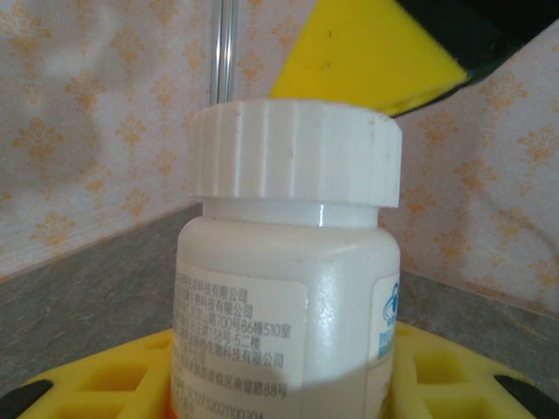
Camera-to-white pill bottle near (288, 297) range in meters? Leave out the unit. 0.055
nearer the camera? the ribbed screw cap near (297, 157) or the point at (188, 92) ribbed screw cap near (297, 157)
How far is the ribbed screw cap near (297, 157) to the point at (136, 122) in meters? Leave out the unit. 0.560
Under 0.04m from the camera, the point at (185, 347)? No.
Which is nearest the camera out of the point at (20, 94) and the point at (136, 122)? point at (20, 94)
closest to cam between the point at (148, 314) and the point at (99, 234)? point at (148, 314)
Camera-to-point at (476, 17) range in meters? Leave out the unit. 0.112
